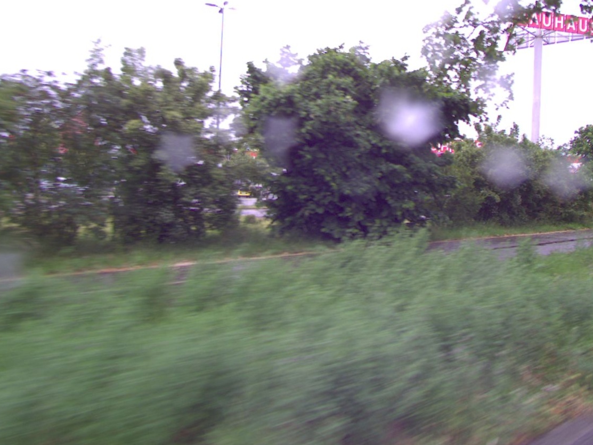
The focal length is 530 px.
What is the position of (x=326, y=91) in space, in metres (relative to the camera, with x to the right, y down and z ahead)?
(0.76, -3.10, 12.86)

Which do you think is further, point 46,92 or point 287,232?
point 287,232

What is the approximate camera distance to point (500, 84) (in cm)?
1290

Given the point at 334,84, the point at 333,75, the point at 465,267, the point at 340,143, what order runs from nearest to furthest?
the point at 465,267
the point at 334,84
the point at 333,75
the point at 340,143

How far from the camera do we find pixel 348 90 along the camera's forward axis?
12852 mm

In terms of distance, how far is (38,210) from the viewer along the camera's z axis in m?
10.5

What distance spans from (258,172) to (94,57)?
3792 millimetres

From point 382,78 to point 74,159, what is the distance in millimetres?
7210

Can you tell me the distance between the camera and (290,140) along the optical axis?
1233 cm

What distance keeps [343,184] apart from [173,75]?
14.5 ft

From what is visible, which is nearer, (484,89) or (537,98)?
(484,89)

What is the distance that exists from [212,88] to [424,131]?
26.6ft

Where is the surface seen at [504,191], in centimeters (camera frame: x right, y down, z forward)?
(738, -104, 1831)

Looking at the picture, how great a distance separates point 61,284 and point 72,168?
413 centimetres

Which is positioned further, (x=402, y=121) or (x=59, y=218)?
(x=402, y=121)

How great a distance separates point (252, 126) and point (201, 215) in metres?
3.63

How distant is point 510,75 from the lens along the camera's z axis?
12.8 metres

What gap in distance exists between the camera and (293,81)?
13600mm

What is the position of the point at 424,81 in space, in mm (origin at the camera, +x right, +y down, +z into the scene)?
(3397, -3580, 13634)

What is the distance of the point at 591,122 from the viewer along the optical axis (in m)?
30.5

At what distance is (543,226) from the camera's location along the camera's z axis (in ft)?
62.1

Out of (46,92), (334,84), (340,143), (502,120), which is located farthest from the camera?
(502,120)

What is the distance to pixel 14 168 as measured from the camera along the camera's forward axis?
31.4 feet
